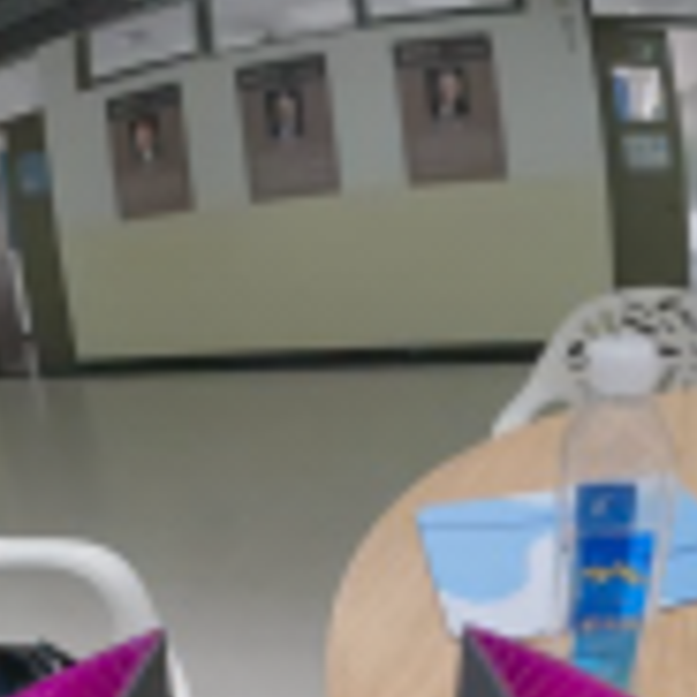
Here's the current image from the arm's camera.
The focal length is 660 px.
The distance between the lens and the shiny floor located at <71, 496> is two hundred seventy-three centimetres.
The estimated depth of the blue label located at <617, 556> from the camera is twenty-nine centimetres.
Pixel <155, 253> has a depth from the camera of four hundred forty centimetres.
The vector from the blue label located at <617, 556> to pixel <155, 253> has a length of four hundred forty-two centimetres.
The distance from the shiny floor located at <71, 496> to pixel <162, 49> is two hundred ninety-six centimetres.
Pixel <329, 556> is at a depth of two hundred sixteen centimetres.
